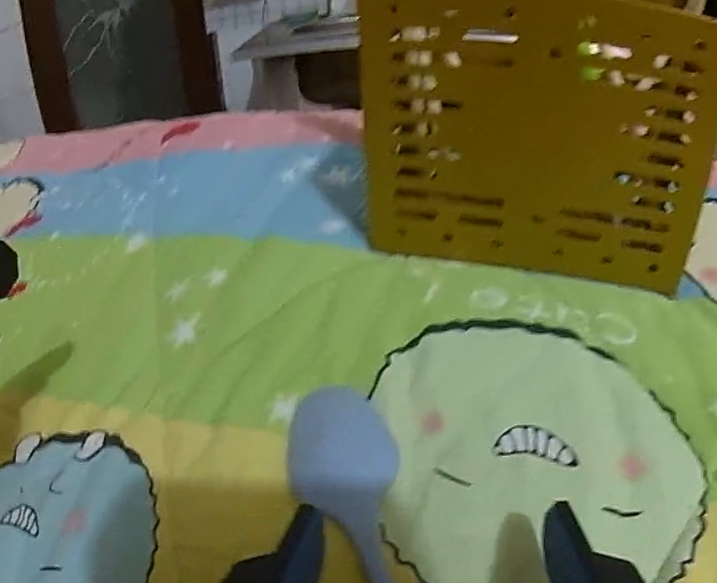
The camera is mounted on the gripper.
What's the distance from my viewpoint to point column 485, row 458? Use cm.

~14.4 centimetres

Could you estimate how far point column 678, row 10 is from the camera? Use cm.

~14.7 centimetres

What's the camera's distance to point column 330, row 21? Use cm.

~119.1 centimetres

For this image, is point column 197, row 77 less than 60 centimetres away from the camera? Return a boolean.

false

